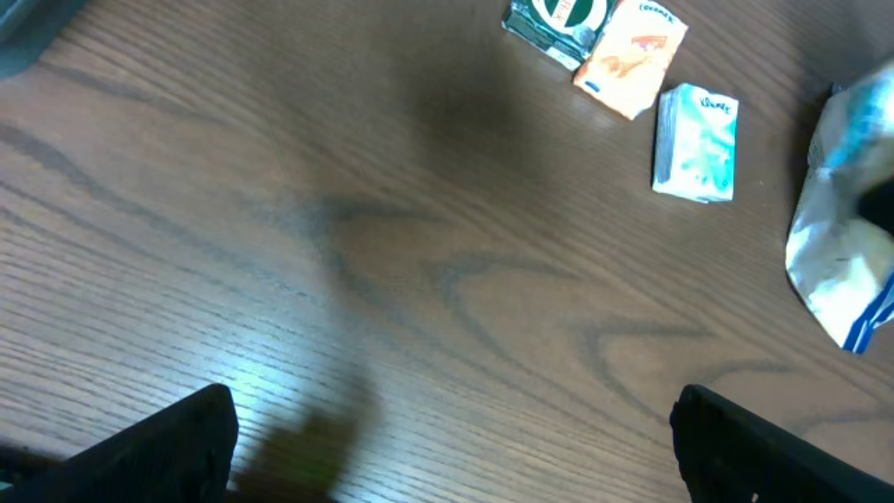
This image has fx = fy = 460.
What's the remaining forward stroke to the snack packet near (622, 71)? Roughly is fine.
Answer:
25 cm
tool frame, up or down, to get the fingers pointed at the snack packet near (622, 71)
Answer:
up
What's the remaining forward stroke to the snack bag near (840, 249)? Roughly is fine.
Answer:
24 cm
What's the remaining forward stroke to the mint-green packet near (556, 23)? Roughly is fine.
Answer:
25 cm
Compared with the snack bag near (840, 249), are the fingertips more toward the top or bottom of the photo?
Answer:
bottom
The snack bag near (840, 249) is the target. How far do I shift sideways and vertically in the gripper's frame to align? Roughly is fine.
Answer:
30 cm right, 8 cm down
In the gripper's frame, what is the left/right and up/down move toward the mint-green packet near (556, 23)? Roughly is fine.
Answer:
7 cm right, 8 cm up
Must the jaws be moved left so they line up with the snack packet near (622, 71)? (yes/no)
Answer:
no
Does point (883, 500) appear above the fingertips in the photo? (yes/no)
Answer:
no
